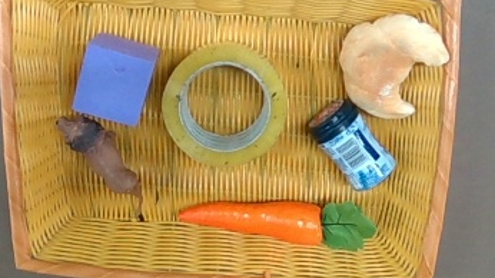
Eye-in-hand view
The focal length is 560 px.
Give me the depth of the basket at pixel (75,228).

Approx. 55.4 cm

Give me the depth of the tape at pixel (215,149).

Approx. 50.5 cm

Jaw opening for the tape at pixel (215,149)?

Approx. 10.9 cm

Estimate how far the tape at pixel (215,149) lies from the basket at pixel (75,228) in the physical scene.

Approx. 17.0 cm

